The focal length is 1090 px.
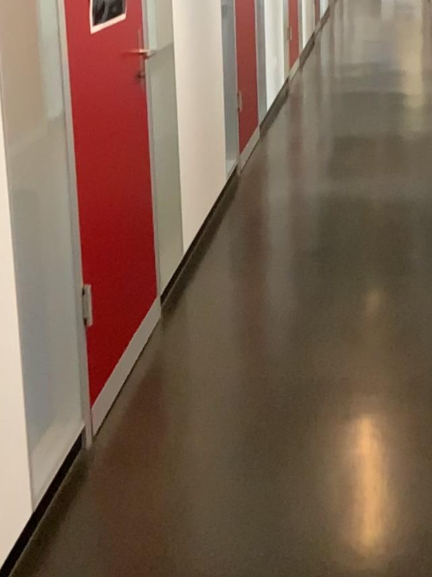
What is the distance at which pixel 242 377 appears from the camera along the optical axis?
12.2 feet

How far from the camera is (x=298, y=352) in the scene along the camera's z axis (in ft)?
12.8

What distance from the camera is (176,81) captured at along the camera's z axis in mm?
4482

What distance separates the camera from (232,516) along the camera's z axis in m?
2.93

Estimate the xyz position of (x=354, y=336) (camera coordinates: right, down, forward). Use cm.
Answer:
(51, 18, 401)

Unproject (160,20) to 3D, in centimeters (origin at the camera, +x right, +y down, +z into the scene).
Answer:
(-22, -105, 420)

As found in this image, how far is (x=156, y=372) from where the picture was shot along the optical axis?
3.79 m

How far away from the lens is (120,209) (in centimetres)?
364

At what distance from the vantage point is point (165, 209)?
4.44 meters

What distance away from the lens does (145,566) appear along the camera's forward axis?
2.74 m

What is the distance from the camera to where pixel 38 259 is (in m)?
2.90
